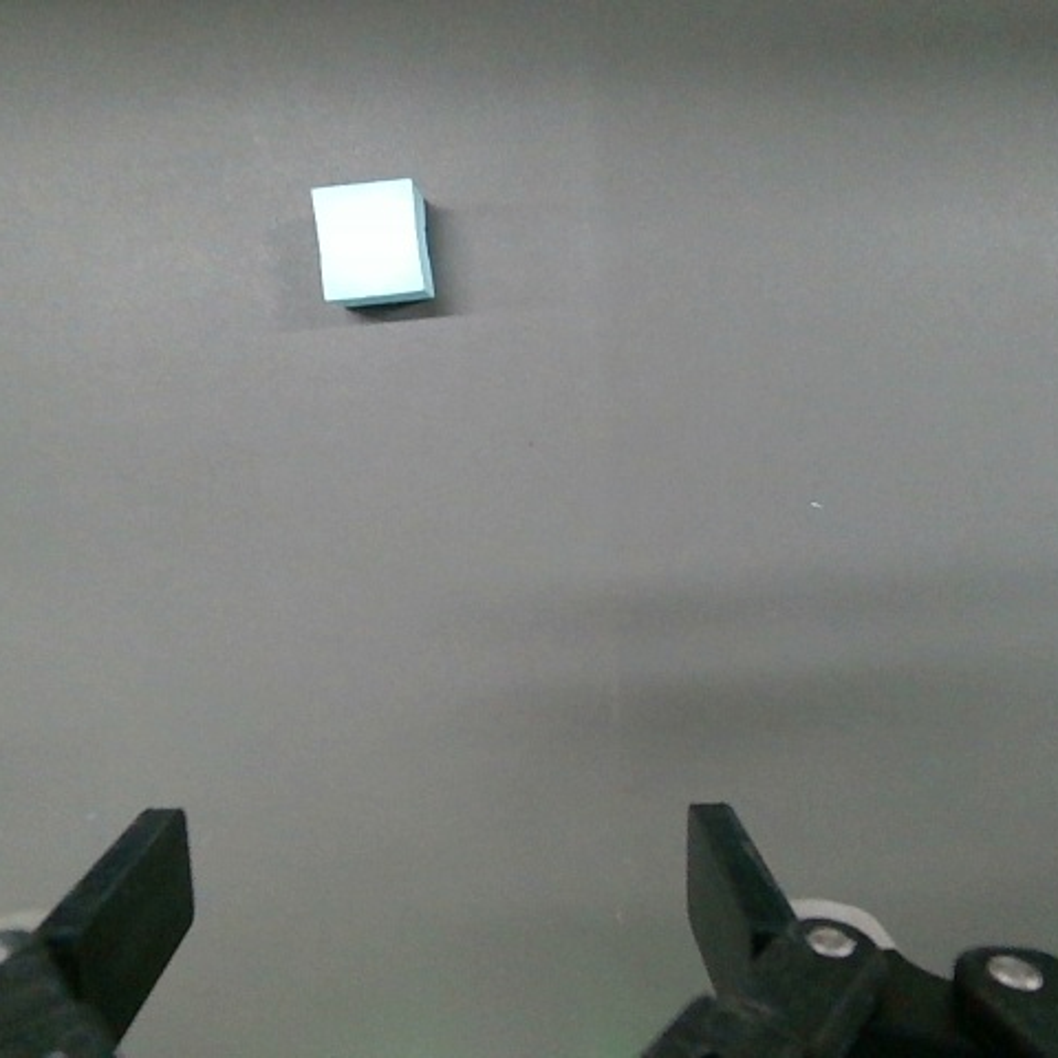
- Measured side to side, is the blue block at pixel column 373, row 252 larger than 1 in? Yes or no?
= Yes.
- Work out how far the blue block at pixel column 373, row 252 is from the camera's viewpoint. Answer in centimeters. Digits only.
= 50.4
